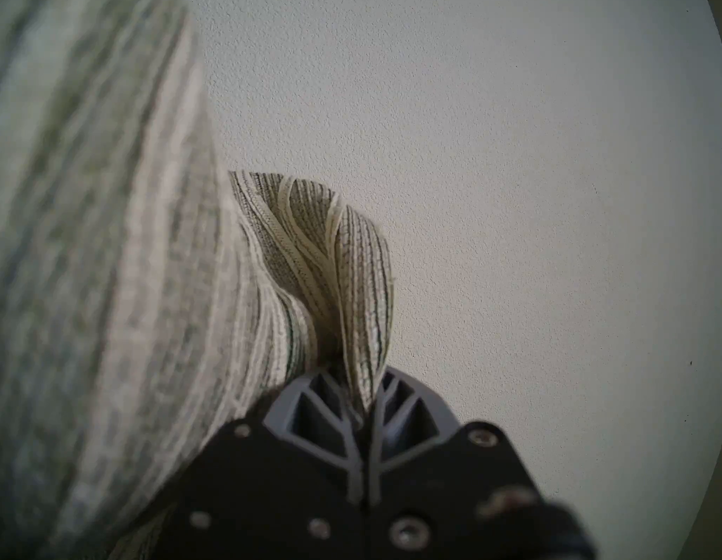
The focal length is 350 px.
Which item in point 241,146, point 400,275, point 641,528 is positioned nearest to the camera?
point 241,146

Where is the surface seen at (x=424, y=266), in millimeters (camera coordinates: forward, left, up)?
(428, -79, 17)

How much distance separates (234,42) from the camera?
31.6 centimetres

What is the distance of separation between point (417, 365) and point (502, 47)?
0.467 m

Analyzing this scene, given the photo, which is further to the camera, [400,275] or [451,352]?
[451,352]

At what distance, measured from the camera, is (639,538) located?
85.5cm

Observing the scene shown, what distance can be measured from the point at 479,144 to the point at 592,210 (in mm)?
271

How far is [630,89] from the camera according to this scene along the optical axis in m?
0.584

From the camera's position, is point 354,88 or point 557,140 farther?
point 557,140

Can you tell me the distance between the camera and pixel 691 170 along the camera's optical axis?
72.1cm

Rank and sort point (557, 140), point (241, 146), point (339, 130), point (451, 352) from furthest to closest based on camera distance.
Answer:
point (557, 140)
point (451, 352)
point (339, 130)
point (241, 146)

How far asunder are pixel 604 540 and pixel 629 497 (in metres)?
0.133

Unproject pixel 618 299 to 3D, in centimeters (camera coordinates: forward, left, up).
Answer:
(60.6, -49.2, -3.9)

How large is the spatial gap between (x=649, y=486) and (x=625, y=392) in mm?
462

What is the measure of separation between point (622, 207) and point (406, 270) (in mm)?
488

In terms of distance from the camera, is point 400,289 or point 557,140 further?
point 557,140

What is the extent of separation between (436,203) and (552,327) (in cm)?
29.7

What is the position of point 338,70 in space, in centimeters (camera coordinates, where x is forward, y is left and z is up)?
(36.1, 2.5, 23.4)

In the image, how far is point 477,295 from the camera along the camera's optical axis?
1.529ft

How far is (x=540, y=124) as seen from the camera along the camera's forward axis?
487mm

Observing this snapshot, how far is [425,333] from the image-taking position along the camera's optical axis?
439 mm

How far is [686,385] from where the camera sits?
2.672ft

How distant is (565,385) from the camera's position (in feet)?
1.850
